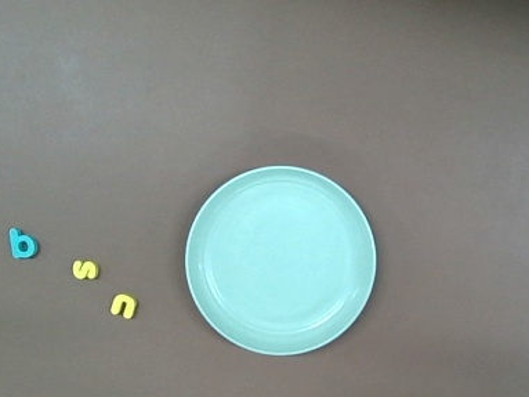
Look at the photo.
I'm curious how wide the blue plate at (281, 244) is. [millimeters] Number only.
198
Along the viewing direction, how far away is the blue plate at (281, 244)? [millimeters] Number only.
576
